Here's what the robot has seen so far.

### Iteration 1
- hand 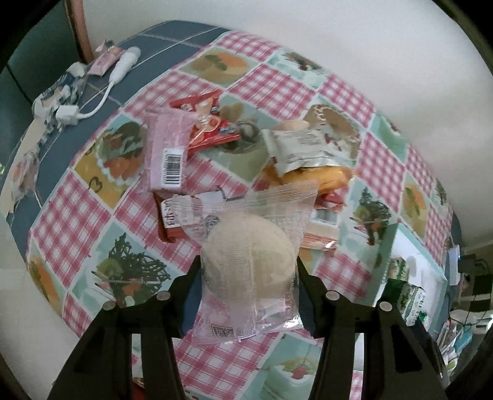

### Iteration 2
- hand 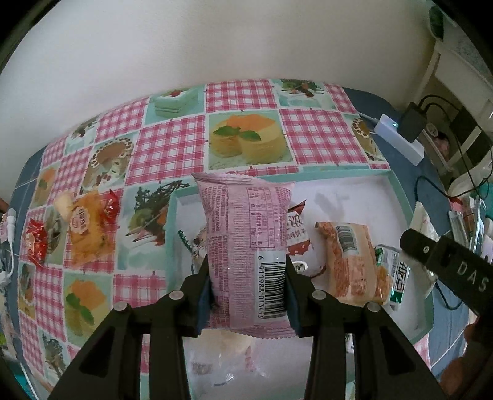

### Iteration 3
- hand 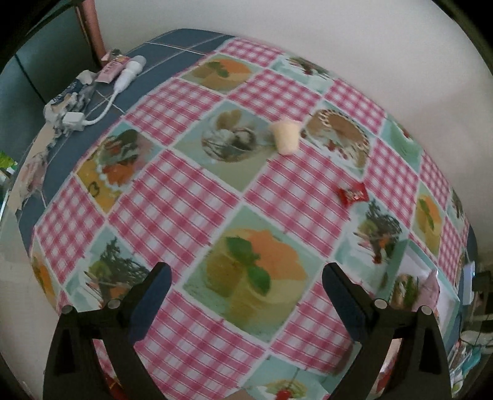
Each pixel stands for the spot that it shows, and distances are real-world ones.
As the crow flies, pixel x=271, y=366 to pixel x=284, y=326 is 5.5cm.
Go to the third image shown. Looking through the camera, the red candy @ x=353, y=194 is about 21.5cm away.
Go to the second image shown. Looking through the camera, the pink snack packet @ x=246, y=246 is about 8.9cm away.
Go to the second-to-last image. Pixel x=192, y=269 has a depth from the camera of 17.8cm.
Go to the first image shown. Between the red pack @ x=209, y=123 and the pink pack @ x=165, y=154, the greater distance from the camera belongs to the red pack.
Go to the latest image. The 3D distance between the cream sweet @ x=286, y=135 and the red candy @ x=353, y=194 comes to 11.2cm.
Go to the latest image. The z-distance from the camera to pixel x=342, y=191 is 22.4cm.
